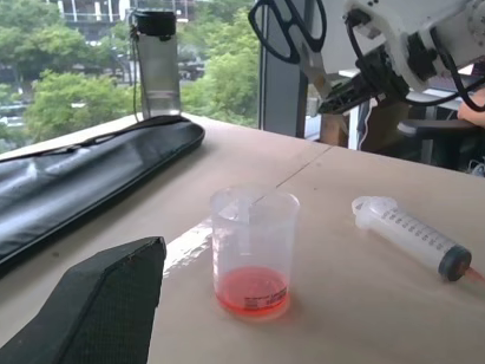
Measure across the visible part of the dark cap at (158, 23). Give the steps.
Real size ≈ 6.3 cm
Edges: (136, 23), (175, 23)
Size in pixels = 175 - 136 = 39 px
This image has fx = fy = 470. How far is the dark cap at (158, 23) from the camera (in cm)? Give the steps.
Distance = focal length · real size / size in pixels = 470 · 6.3 / 39 = 75.9 cm
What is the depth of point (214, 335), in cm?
35.8
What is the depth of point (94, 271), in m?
0.08
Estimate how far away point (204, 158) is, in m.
0.68
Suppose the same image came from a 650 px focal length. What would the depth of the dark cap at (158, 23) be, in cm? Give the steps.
Distance = focal length · real size / size in pixels = 650 · 6.3 / 39 = 105.0 cm
